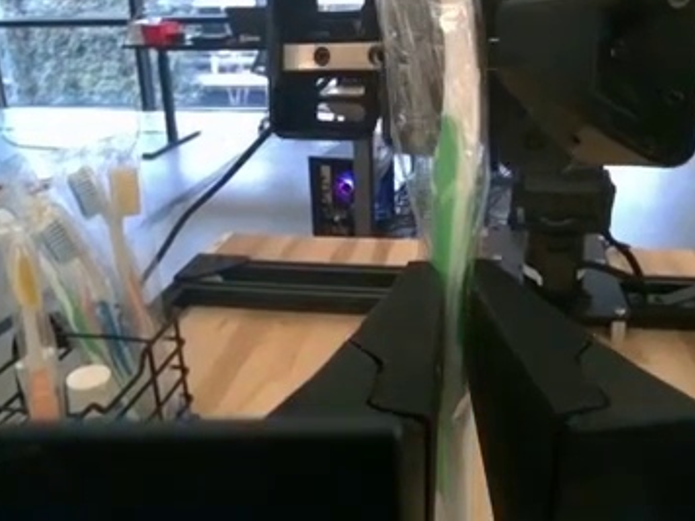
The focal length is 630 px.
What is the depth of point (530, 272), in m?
0.586
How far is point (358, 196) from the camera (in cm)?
223.4
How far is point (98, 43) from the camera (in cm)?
478.4
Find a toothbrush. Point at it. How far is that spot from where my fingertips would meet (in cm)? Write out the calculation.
Where the fingertips would meet: pixel (455, 286), depth ≈ 11.0 cm
Toothbrush: pixel (94, 201), depth ≈ 36.5 cm
Ahead = object depth - fingertip depth = 36.5 - 11.0 = 25.5 cm
Right of the fingertips ≈ -18.5 cm
Down from the fingertips ≈ -0.4 cm
Straight-line distance = sqrt(ahead^2 + right^2 + down^2) = sqrt(25.5^2 + (-18.5)^2 + (-0.4)^2) = 31.5 cm
